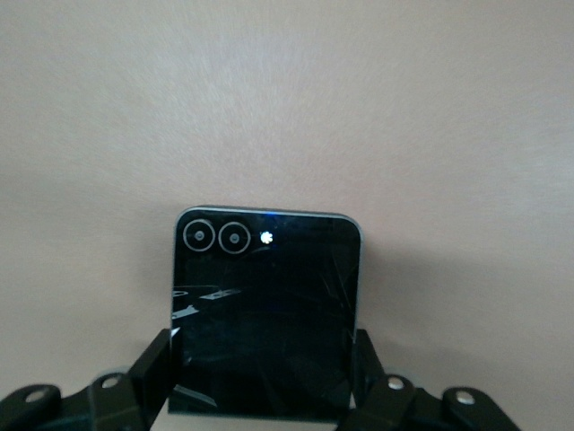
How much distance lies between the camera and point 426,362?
17.2 cm

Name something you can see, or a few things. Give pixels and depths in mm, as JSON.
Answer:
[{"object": "small squarish black phone", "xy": [265, 306], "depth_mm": 136}]

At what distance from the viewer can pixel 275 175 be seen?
0.543ft

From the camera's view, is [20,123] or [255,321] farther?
[20,123]

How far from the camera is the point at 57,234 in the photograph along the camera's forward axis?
0.549 feet

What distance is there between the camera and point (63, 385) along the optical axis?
173 mm

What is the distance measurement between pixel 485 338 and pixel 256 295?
120mm

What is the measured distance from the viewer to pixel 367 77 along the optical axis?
16.2 centimetres

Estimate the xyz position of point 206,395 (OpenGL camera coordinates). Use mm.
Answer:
(-32, -70, -135)

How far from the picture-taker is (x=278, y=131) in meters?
0.164

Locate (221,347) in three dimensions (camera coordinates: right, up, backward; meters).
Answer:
(-0.027, -0.051, -0.136)

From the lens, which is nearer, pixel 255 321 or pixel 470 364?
pixel 255 321

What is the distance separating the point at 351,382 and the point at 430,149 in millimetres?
110

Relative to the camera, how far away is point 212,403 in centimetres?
13.5

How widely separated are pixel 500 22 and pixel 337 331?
0.159 meters

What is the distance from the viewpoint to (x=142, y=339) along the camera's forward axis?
0.171 meters

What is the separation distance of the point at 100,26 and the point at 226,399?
174mm
